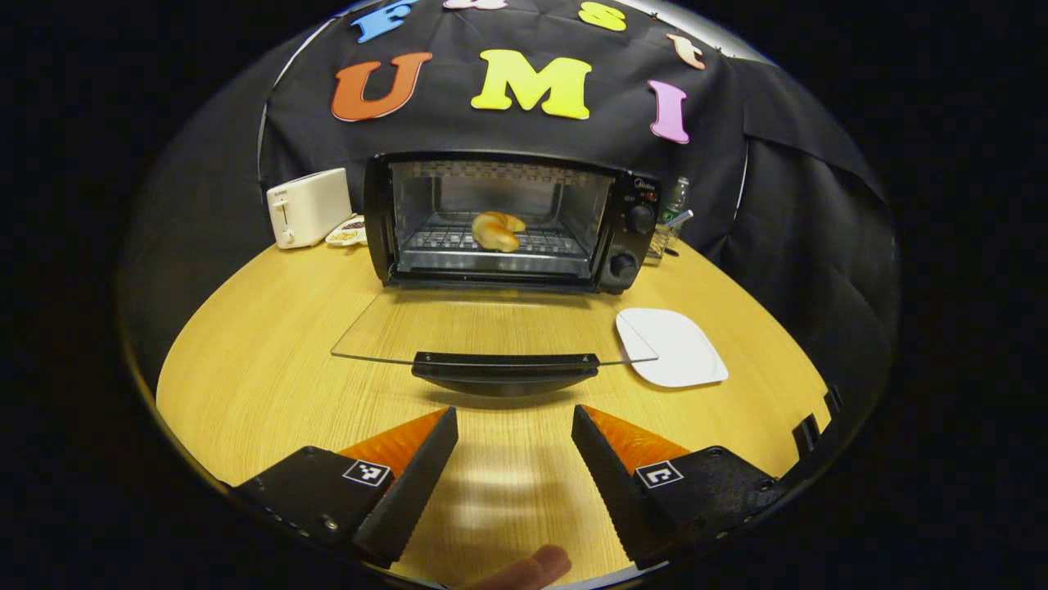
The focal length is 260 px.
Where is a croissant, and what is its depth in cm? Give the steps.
Location: (496, 224)
Edges: (471, 224), (515, 236)
Span in the image = sqrt((515 - 471)^2 + (236 - 224)^2) = 46 px
Actual span ≈ 5.6 cm
Distance = focal length * actual span / span in the image = 260 * 5.6 / 46 = 31.7 cm
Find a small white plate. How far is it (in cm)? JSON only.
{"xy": [660, 330], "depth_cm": 28.7}
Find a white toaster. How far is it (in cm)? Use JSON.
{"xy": [307, 226], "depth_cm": 35.8}
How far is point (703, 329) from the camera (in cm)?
30.7
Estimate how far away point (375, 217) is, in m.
0.243
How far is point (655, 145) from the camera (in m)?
0.603
